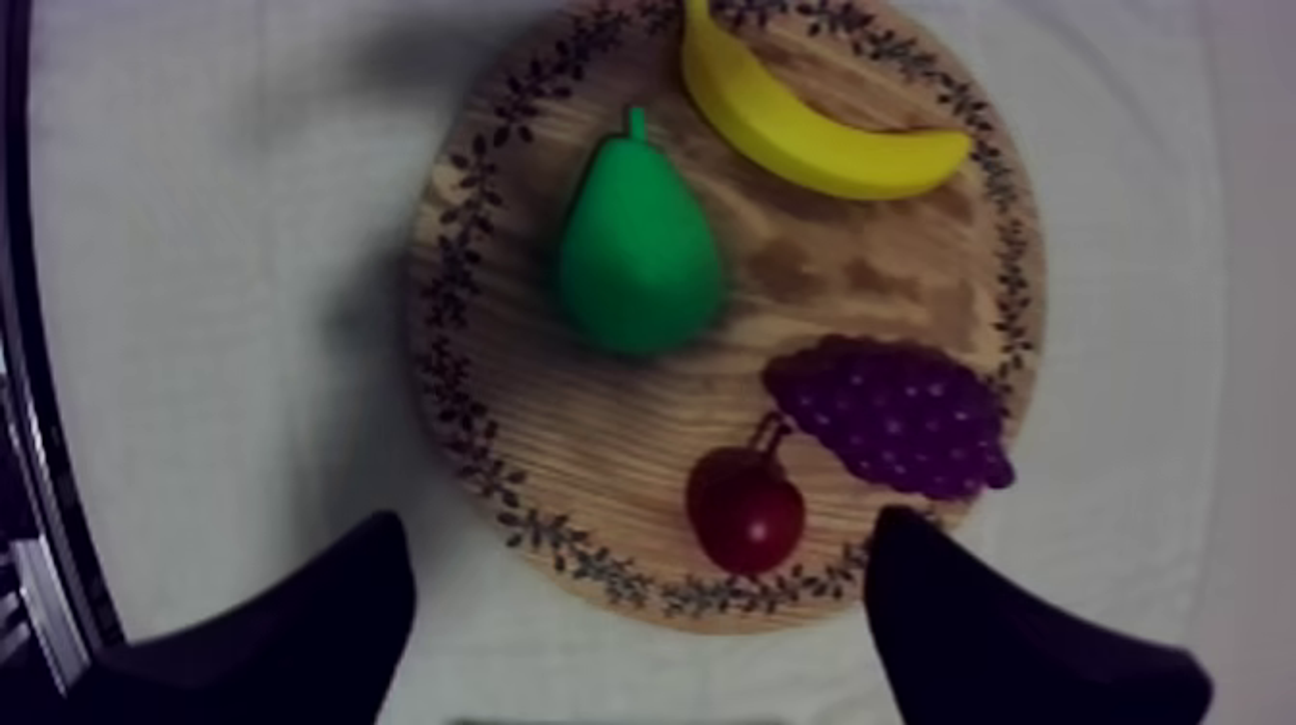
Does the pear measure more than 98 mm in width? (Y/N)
N.
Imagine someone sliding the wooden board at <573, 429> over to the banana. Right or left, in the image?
Right.
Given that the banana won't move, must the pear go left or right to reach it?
Right.
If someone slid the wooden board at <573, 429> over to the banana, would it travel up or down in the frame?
Up.
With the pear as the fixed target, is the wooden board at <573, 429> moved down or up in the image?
Up.
